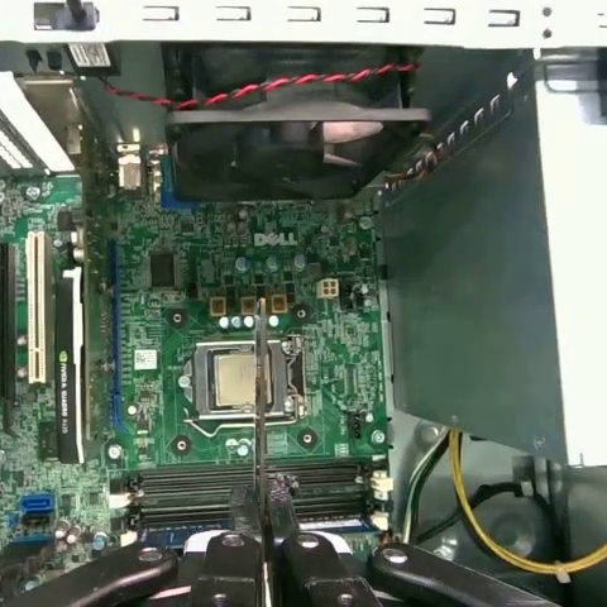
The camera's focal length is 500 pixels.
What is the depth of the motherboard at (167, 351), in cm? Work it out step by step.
Real span ≈ 21.9 cm
Endpoints: (154, 151), (180, 546)
Apparent span = √((180 − 154)² + (546 − 151)²) = 396 px
Distance from the camera = focal length × real span ÷ apparent span = 500 × 21.9 ÷ 396 = 27.7 cm
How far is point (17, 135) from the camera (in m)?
0.247
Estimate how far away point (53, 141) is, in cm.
25.4
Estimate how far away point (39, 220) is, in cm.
30.0
